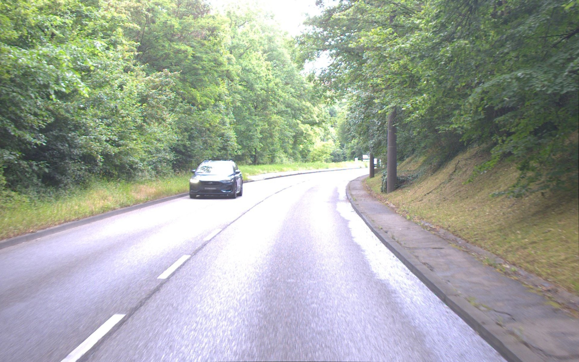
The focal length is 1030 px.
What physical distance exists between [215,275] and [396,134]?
2772 cm

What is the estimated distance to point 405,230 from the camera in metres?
20.8

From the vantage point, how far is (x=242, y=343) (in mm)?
8738

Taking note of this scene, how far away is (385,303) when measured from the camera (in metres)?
11.2

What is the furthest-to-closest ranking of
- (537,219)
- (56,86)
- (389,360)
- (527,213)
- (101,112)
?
(101,112)
(56,86)
(527,213)
(537,219)
(389,360)

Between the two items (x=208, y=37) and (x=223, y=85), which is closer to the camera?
(x=208, y=37)

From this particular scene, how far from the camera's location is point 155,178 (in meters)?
39.3

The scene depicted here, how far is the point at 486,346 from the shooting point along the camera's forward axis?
867 cm

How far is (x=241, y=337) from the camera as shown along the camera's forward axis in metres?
8.95

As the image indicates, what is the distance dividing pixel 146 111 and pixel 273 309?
2430 centimetres

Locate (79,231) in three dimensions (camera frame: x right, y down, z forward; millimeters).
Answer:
(-4346, 1124, 21535)

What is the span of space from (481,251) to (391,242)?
8.31 ft

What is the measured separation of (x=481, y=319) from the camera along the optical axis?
31.4ft

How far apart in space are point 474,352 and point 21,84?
17.9 meters

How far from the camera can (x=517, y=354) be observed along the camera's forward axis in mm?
7746

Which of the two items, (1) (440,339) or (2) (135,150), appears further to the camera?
(2) (135,150)

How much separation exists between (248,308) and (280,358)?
2618mm

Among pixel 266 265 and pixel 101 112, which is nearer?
pixel 266 265

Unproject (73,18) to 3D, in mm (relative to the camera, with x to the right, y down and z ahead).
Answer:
(-5756, -4229, 27782)

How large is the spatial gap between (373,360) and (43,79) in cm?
2033

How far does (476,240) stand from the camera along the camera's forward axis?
17287mm

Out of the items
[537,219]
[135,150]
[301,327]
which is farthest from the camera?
[135,150]

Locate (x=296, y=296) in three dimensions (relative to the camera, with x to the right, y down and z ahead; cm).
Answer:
(10, 134, 1166)
